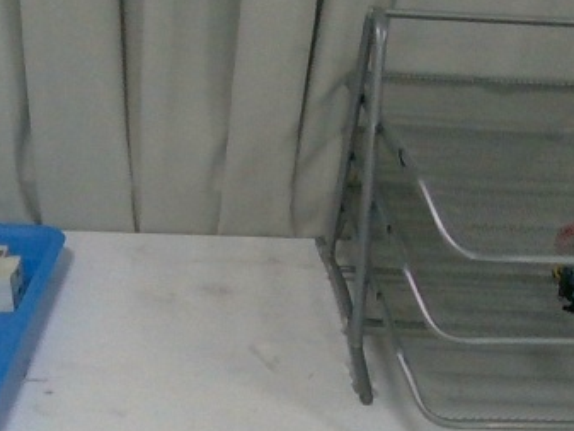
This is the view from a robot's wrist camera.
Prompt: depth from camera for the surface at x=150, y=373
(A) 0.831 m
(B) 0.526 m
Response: B

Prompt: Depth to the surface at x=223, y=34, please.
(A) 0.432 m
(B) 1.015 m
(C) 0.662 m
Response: C

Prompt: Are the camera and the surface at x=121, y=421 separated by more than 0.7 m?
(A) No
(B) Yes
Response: A

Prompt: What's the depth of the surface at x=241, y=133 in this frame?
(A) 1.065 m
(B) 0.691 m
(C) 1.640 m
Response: B

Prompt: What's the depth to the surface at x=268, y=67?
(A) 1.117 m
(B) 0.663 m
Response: B

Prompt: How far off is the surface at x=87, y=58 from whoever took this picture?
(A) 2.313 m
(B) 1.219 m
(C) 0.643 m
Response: C

